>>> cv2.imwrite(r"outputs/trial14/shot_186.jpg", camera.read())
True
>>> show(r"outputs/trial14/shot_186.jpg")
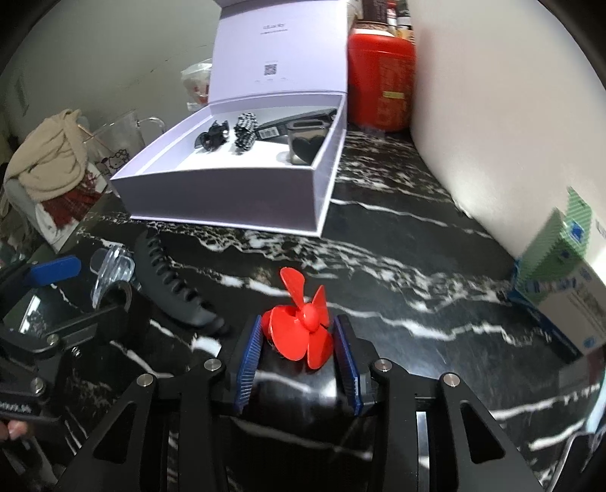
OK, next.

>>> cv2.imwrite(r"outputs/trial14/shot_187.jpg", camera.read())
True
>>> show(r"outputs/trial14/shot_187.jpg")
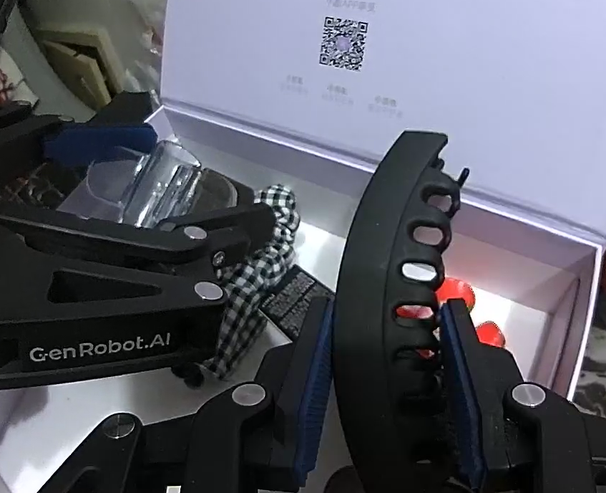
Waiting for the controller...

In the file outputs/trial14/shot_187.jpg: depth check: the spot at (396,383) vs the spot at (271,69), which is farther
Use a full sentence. Of the spot at (396,383) and the spot at (271,69), the one with the larger depth is the spot at (271,69).
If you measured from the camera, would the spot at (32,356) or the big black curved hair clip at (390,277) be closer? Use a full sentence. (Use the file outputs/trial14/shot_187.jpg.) Of the two, the spot at (32,356) and the big black curved hair clip at (390,277), the one nearest the camera is the spot at (32,356).
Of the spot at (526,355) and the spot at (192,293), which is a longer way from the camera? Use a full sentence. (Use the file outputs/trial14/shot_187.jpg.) Checking the spot at (526,355) against the spot at (192,293), the farther from the camera turns out to be the spot at (526,355).
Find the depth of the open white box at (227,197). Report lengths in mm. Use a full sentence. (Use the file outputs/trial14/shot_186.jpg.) By my estimate, the open white box at (227,197) is 168 millimetres from the camera.
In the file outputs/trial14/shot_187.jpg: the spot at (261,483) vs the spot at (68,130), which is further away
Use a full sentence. Comparing how far the spot at (261,483) and the spot at (68,130) are from the camera, the farther is the spot at (68,130).
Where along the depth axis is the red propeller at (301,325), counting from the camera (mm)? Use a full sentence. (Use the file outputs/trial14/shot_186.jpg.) The distance from the camera to the red propeller at (301,325) is 104 millimetres.
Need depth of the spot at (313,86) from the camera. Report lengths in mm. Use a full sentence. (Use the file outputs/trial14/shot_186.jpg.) The spot at (313,86) appears at a camera distance of 263 millimetres.
